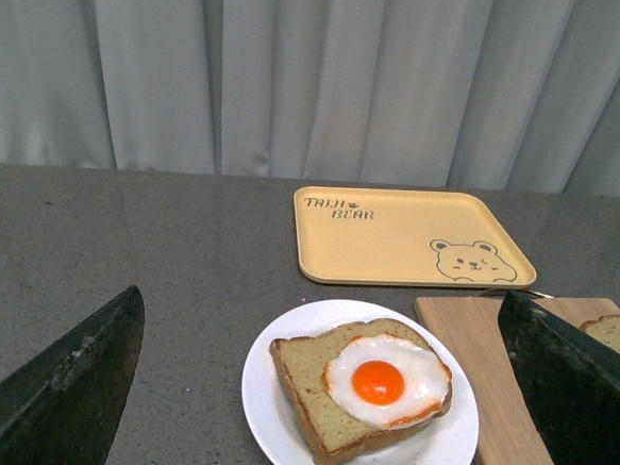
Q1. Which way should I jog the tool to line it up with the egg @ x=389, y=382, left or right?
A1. right

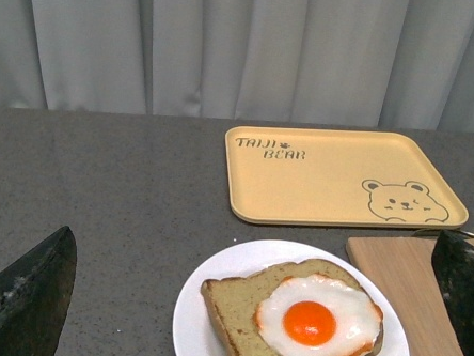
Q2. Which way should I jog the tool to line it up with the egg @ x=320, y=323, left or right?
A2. right

